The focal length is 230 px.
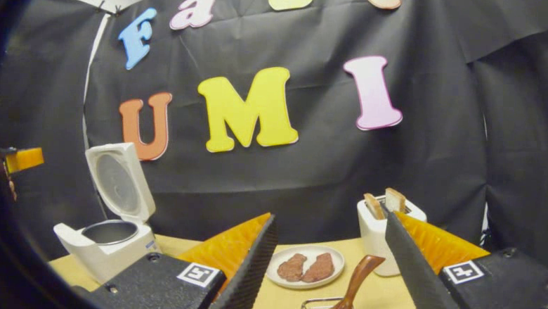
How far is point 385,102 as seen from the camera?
2.231 ft

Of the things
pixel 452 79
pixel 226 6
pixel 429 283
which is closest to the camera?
pixel 429 283

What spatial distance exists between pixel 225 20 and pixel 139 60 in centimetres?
47.3

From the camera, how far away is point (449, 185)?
2.198 ft

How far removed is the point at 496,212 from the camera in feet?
1.746

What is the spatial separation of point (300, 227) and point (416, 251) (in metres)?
0.740

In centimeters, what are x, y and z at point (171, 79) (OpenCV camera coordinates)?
(-44.3, -32.2, 82.3)

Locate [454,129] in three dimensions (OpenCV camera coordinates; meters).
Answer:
(0.657, -0.086, 0.643)

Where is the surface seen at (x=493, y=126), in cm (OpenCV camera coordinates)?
(78.1, -8.9, 52.8)

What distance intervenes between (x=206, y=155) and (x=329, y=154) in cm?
44.1

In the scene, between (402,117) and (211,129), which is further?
(211,129)

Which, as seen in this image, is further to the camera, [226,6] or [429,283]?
[226,6]

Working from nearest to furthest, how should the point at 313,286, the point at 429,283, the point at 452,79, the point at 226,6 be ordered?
the point at 429,283
the point at 313,286
the point at 452,79
the point at 226,6

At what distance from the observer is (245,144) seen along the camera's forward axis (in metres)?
0.795

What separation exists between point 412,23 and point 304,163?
0.749 meters

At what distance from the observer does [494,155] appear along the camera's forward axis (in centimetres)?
54.4

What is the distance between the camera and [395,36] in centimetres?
64.9

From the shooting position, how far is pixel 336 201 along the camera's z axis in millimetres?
754

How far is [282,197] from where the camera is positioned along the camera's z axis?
0.783 meters

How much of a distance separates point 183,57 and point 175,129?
0.328m

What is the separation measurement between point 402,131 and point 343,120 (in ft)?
0.715

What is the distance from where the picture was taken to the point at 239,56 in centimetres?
76.4

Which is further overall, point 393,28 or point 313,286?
point 393,28
